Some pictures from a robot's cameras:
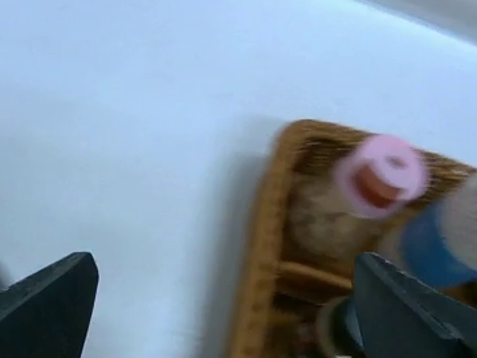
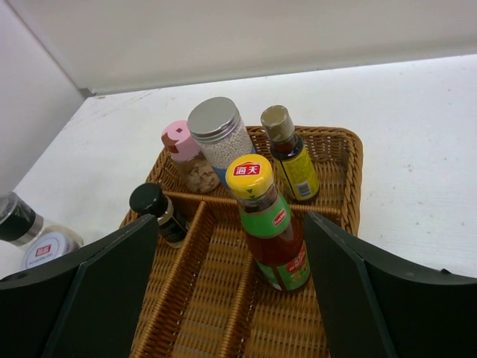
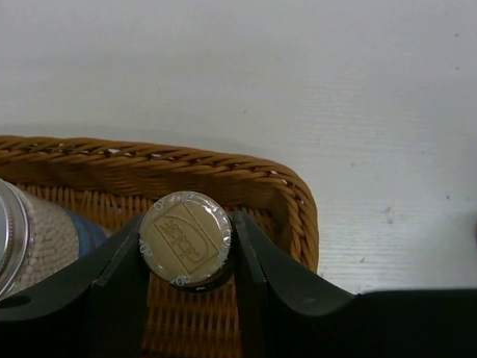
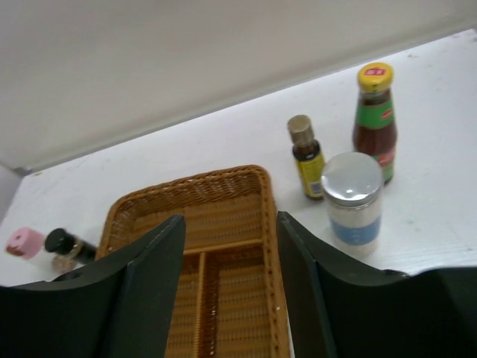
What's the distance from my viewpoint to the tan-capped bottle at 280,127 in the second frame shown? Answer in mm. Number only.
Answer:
282
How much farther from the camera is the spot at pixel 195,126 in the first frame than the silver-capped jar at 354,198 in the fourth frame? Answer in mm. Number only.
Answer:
165
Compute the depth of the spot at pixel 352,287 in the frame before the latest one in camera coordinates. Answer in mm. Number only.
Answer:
291
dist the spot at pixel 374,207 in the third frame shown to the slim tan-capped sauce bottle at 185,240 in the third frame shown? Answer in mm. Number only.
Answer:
217
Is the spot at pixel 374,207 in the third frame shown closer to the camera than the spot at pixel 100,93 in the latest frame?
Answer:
Yes.
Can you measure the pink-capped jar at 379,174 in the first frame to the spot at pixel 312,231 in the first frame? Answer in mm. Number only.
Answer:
85
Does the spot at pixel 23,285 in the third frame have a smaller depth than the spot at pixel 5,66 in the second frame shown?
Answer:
Yes.
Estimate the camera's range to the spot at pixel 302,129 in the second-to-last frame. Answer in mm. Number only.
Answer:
328
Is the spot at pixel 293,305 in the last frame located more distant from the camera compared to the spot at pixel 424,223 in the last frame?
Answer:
No.
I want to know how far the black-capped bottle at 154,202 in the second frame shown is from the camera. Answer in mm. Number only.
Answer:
331
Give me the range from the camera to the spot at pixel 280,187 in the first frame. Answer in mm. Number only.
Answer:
362
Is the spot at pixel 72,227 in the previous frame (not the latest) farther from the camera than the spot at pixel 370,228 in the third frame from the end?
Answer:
No.
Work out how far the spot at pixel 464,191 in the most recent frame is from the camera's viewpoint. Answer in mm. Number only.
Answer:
381
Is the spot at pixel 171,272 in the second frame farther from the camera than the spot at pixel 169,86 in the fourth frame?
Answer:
No.
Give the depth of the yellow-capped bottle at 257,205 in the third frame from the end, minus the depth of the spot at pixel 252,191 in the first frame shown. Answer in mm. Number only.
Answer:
-213
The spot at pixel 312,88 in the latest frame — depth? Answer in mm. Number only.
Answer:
587
